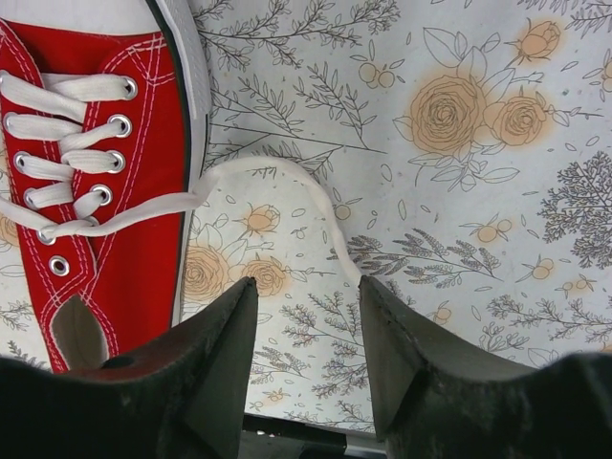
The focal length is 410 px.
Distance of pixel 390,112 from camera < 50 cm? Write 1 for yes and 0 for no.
1
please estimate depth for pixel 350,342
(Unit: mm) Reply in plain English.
The estimated depth of pixel 350,342 from the camera is 279 mm.
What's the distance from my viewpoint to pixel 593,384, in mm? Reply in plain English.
Pixel 593,384 sits 32 mm from the camera.
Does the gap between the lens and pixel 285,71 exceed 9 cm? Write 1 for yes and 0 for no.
1
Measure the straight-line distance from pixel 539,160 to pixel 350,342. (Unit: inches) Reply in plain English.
The 3D distance between pixel 539,160 and pixel 350,342 comes to 6.4 in.
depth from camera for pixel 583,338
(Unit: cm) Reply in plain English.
Along the camera's viewing axis, pixel 583,338 is 28.0 cm out.
